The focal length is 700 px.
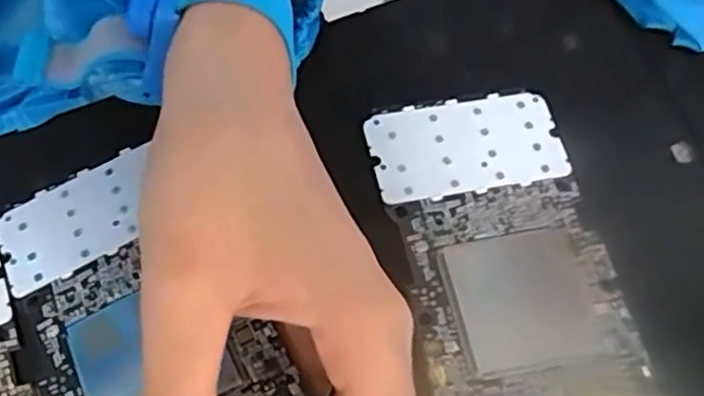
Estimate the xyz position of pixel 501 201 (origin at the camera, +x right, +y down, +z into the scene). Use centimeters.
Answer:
(4.8, 0.1, 23.6)

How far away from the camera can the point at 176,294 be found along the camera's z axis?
15.2 centimetres

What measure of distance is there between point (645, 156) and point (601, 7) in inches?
2.30

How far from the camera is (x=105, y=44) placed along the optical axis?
208mm

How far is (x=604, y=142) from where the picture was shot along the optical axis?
0.261 m

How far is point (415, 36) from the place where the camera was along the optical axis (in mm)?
264

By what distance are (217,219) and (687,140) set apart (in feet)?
0.582

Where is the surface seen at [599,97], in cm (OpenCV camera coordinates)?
(8.7, -3.6, 26.1)

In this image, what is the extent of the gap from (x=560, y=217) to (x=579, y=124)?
1.74 inches

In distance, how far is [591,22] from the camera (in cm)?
26.8

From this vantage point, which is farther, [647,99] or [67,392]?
[647,99]

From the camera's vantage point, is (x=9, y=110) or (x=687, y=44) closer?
(x=687, y=44)

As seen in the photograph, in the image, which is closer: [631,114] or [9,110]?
[631,114]

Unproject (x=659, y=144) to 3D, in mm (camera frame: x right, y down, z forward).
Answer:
(106, -19, 258)

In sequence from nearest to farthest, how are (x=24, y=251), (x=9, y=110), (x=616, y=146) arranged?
(x=24, y=251)
(x=616, y=146)
(x=9, y=110)

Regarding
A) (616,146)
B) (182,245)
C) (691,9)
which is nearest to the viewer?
(182,245)

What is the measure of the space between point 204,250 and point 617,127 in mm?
170

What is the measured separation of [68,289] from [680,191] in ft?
0.675

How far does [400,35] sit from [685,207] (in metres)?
0.115

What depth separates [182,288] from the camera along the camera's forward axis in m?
0.151

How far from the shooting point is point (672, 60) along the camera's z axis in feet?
0.873

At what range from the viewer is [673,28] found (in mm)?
264

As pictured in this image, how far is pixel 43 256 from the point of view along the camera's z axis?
21.0 cm
